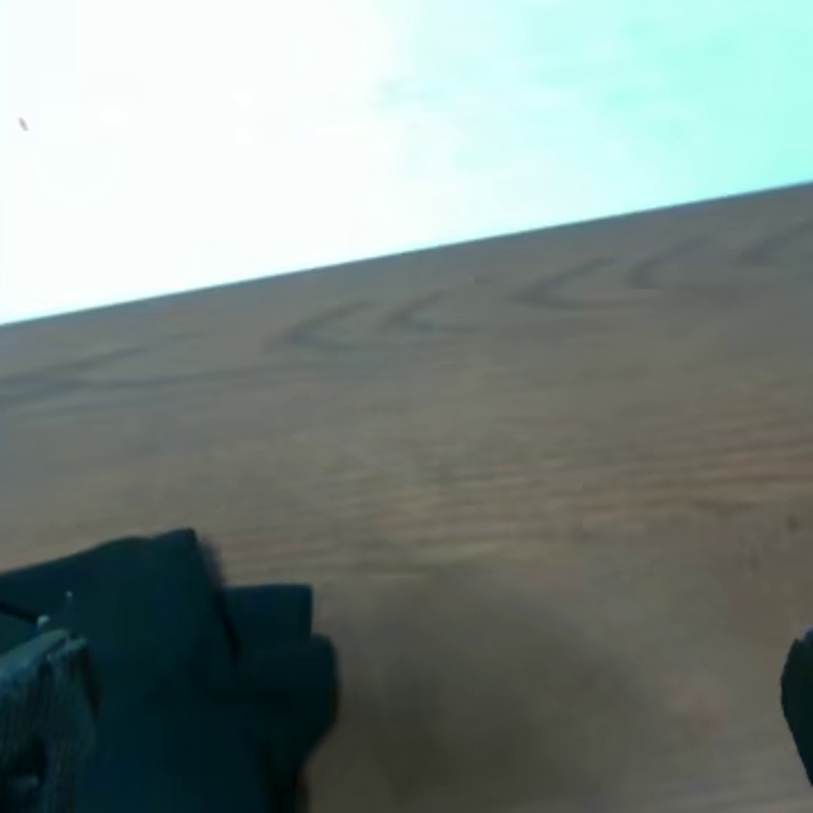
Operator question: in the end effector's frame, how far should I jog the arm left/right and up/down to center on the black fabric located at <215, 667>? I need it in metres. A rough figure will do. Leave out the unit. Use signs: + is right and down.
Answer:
-0.11, 0.20
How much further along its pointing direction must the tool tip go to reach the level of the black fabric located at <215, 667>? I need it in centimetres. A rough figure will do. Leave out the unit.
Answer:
19
